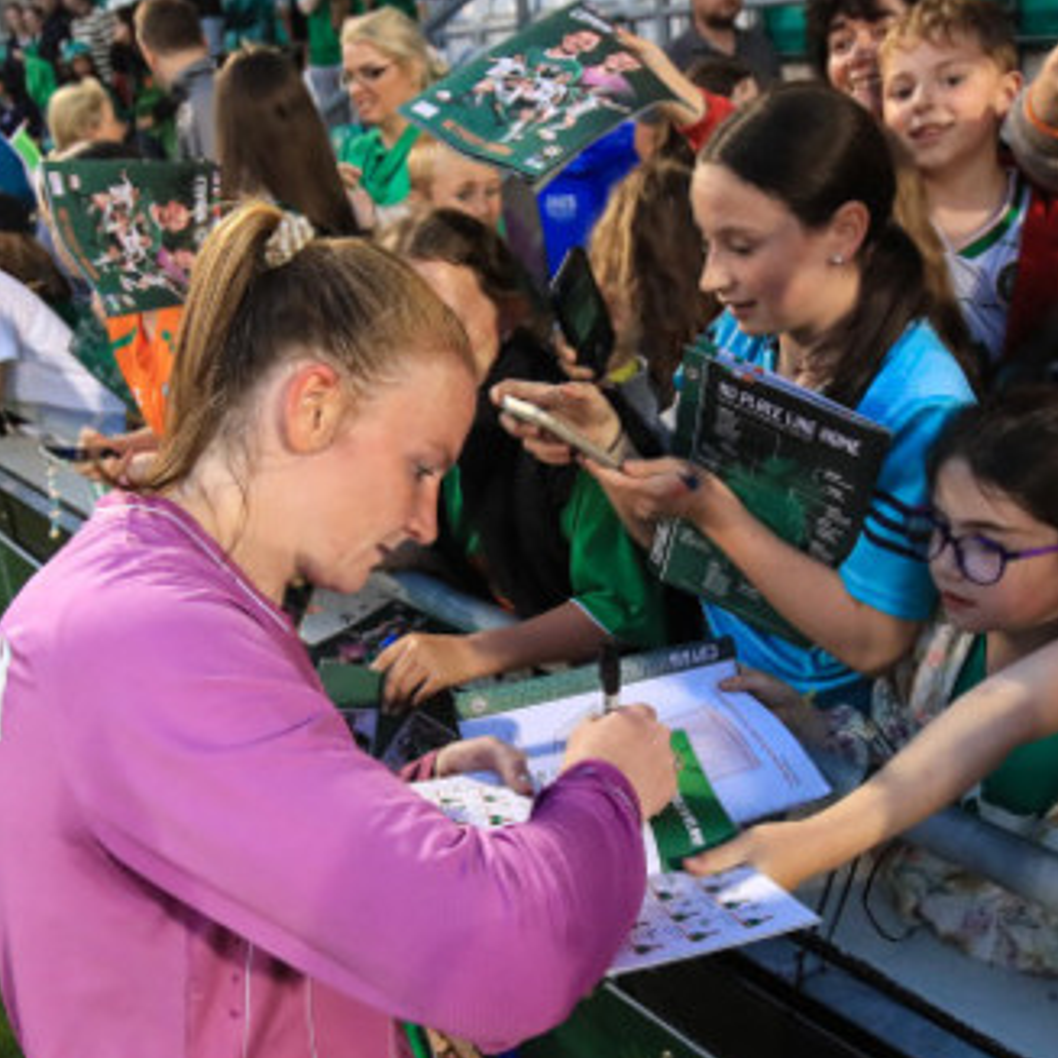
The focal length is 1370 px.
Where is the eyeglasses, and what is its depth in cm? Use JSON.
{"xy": [978, 551], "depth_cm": 111.6}
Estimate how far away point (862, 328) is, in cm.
132.9
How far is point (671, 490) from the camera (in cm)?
119.1
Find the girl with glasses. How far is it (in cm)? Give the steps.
Pixel: (1001, 609)
Opposite edges: (969, 952), (1053, 389)
Size in the image = √((1053 - 969)² + (952 - 389)²) = 569 px
Real size ≈ 46.0 cm
Distance = focal length · real size / size in the image = 1370 · 46.0 / 569 = 110.8 cm
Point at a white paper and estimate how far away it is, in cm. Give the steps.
Pixel: (668, 894)
Opposite edges: (412, 787), (810, 926)
Size in the image = √((810 - 412)² + (926 - 787)²) = 422 px
Real size ≈ 27.9 cm
Distance = focal length · real size / size in the image = 1370 · 27.9 / 422 = 90.6 cm
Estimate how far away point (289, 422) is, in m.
0.889
